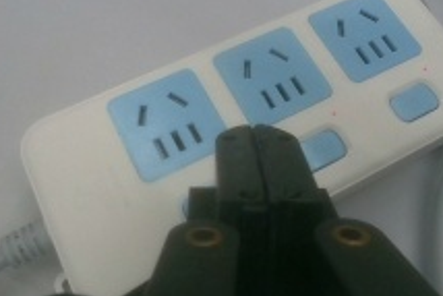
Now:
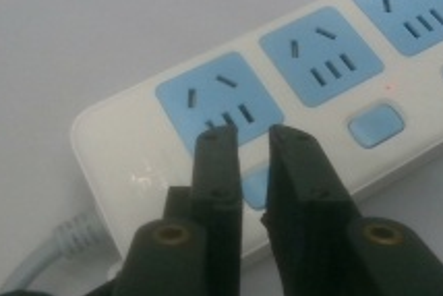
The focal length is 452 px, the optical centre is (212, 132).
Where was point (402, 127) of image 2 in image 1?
[345, 153]
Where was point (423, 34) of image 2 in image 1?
[373, 60]
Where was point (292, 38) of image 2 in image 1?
[246, 58]
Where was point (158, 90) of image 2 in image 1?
[111, 104]
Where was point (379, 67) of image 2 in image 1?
[328, 92]
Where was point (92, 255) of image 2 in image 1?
[38, 266]
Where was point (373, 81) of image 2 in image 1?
[320, 106]
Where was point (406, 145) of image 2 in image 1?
[347, 171]
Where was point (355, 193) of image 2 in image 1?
hidden
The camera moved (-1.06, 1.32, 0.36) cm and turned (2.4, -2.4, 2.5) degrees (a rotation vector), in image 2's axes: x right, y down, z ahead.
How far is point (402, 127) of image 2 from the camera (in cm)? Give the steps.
Same point in image 1: (345, 153)
Lens distortion: small
Without the rotation = (345, 153) rotated by (-2.4, 2.4, -2.5) degrees = (367, 166)
Disparity in y = 166 - 127 = 39 px
Pixels from centre = 166 - 132 = 34 px
Depth = (focal length * move down - pixels from centre * move ahead) / disparity = (452 * 1.32 - 34 * 0.36) / 39 = (596.64 - 12.24) / 39 = 584.4 / 39 = 15.0 cm
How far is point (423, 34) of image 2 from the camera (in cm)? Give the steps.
Same point in image 1: (373, 60)
Lens distortion: small
Without the rotation = (373, 60) rotated by (-2.4, 2.4, -2.5) degrees = (391, 71)
Disparity in y = 71 - 34 = 37 px
Pixels from centre = 71 - 132 = -61 px
Depth = (focal length * move down - pixels from centre * move ahead) / disparity = (452 * 1.32 - (-61) * 0.36) / 37 = (596.64 - (-21.96)) / 37 = 618.6 / 37 = 16.7 cm
